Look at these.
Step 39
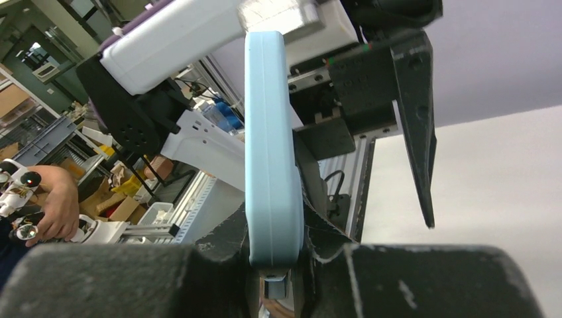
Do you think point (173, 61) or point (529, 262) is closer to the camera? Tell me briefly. point (173, 61)
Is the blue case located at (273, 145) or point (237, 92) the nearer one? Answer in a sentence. The blue case located at (273, 145) is in front.
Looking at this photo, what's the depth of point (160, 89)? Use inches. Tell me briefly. Roughly 13.5 inches.
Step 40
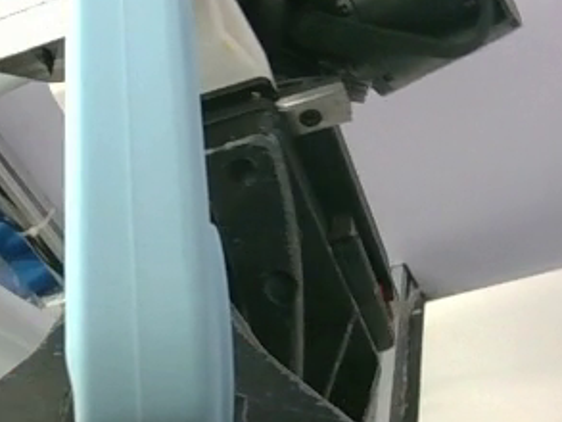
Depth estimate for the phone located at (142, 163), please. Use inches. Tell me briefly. Estimated at 2.8 inches.
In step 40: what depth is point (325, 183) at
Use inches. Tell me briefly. About 9.7 inches from the camera.
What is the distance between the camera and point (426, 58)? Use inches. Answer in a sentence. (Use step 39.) It's 6.5 inches away.
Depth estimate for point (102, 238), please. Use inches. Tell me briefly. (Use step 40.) Looks like 2.7 inches.
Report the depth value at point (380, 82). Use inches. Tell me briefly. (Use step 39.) Depth: 7.7 inches.
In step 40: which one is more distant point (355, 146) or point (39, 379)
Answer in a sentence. It's point (355, 146).
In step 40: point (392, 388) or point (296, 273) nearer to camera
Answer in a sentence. Pretty sure it's point (296, 273).
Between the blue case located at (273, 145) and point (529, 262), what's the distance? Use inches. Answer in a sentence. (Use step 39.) I get 17.1 inches.
